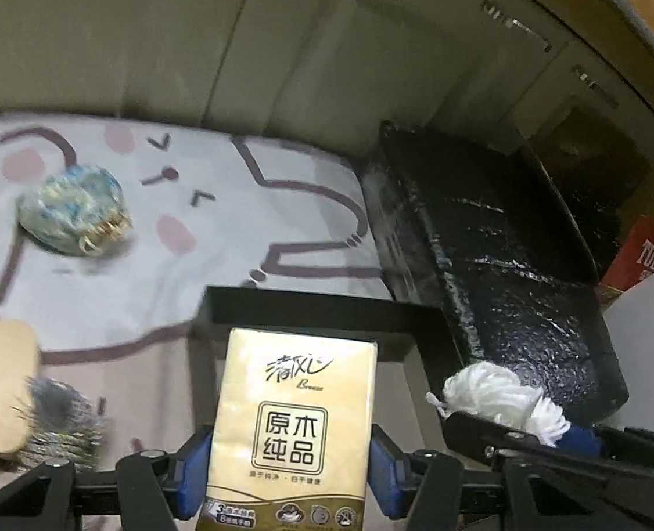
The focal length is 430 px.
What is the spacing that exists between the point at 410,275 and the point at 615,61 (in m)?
0.420

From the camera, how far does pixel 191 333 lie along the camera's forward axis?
0.972 feet

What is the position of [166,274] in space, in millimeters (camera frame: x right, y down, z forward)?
(-128, 5, 336)

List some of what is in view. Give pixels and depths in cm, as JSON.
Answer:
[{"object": "tissue pack", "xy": [291, 433], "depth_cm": 12.3}]

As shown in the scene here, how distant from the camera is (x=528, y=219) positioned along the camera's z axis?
47.4 centimetres

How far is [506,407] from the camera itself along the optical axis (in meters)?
0.170

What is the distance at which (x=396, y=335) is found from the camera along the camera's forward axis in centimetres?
38.1

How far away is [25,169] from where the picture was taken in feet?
1.094

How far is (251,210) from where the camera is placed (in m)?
0.420

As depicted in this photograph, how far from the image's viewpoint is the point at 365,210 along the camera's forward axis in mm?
495

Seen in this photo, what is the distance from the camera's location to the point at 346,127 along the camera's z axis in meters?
0.507

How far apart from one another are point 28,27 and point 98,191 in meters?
0.194

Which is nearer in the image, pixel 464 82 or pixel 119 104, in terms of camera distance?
pixel 119 104

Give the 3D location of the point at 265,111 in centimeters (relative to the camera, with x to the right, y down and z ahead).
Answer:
(-6.5, -17.5, 46.6)

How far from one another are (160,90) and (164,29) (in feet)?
0.243

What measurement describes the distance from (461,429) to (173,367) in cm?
20.6

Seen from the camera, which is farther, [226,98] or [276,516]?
[226,98]
